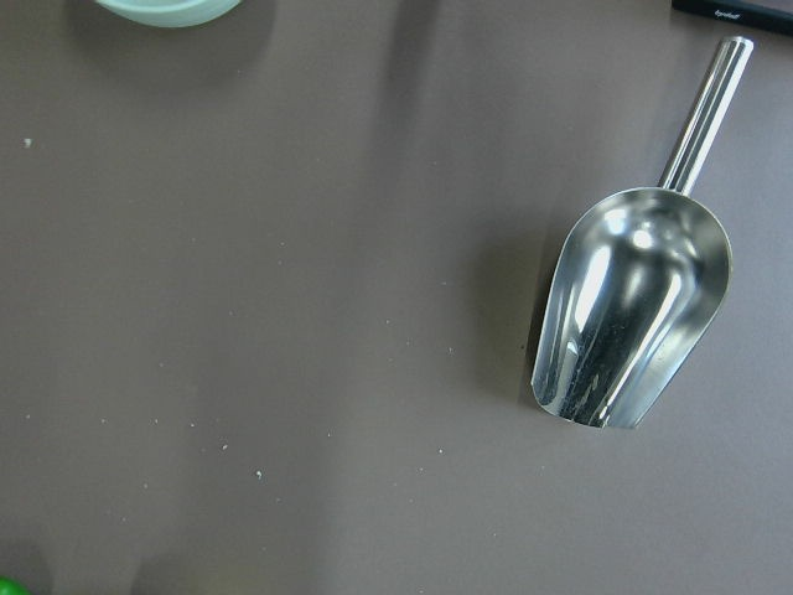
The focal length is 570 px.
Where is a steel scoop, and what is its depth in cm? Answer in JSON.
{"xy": [639, 284], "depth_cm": 34.4}
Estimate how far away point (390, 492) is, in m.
0.355
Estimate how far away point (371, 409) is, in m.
0.357
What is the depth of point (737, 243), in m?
0.366
